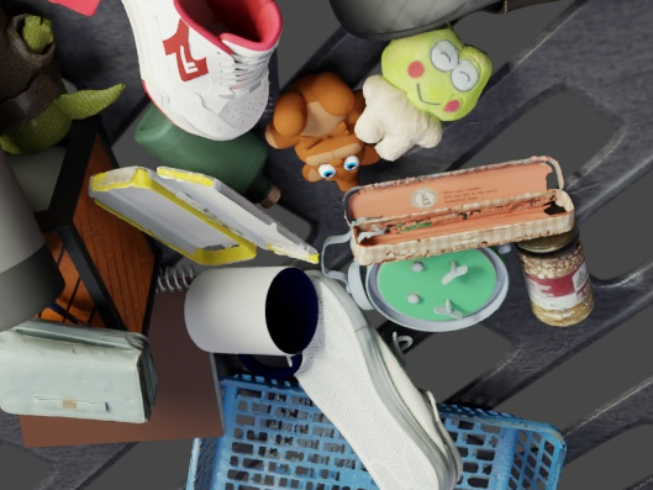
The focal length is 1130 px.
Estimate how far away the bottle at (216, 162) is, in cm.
94.7
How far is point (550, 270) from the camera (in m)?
0.975
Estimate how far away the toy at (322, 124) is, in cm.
93.3
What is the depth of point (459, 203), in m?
0.922
